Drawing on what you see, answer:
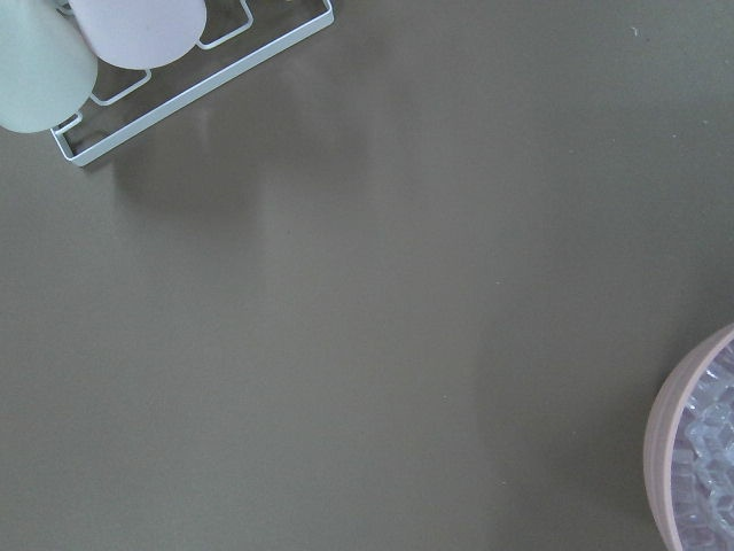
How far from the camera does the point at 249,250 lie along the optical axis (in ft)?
1.278

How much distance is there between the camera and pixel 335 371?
37.5 cm

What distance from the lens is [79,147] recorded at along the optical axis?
0.402 meters

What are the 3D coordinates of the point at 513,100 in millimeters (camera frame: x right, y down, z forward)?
(107, -131, 393)

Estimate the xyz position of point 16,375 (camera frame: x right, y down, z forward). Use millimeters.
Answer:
(-255, 71, 387)

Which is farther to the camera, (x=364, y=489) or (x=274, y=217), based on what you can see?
(x=274, y=217)

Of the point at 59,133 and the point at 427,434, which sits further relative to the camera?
the point at 59,133

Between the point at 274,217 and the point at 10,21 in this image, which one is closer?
the point at 10,21

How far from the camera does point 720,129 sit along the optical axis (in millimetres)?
382

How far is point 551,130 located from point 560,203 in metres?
0.055

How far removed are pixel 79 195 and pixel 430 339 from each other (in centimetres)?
28.3

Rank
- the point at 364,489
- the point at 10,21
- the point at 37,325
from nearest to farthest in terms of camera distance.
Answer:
the point at 10,21 < the point at 364,489 < the point at 37,325

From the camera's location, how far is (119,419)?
1.243 ft

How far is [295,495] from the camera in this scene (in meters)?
0.366

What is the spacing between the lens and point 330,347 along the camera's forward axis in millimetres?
378

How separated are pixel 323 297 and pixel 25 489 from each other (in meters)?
0.251

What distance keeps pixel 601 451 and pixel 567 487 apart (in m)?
0.033

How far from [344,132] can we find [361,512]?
27.0 centimetres

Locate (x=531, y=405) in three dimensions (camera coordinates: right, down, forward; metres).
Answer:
(0.112, 0.087, 0.365)

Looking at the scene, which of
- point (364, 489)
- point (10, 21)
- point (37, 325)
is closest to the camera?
point (10, 21)

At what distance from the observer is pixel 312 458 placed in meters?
0.369

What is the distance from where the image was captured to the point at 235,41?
0.405 m

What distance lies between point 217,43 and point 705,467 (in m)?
0.431
